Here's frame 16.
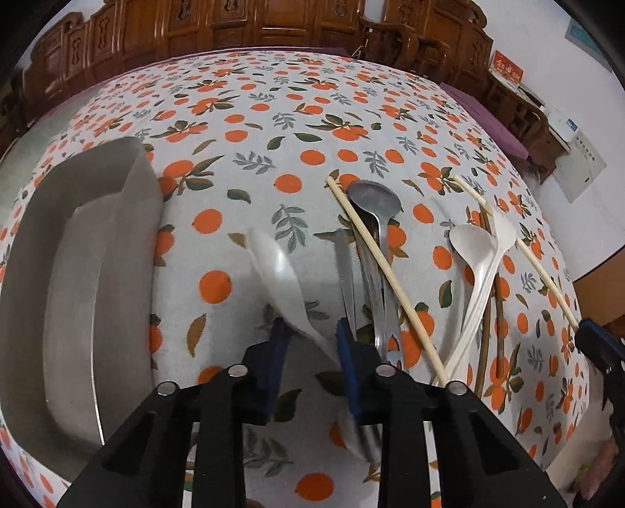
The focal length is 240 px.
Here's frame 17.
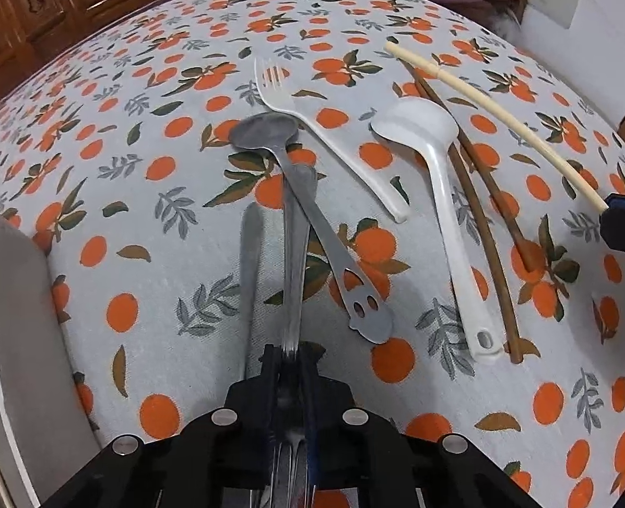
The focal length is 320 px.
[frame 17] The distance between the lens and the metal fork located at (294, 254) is 6.0 inches.
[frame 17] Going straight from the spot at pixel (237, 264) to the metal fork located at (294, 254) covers 1.1 inches.
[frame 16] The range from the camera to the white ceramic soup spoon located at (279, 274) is 5.3 inches.
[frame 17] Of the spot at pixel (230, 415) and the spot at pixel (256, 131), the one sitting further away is the spot at pixel (256, 131).
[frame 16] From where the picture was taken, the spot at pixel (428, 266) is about 6.5 inches away.
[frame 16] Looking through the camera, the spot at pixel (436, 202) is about 7.8 inches away.
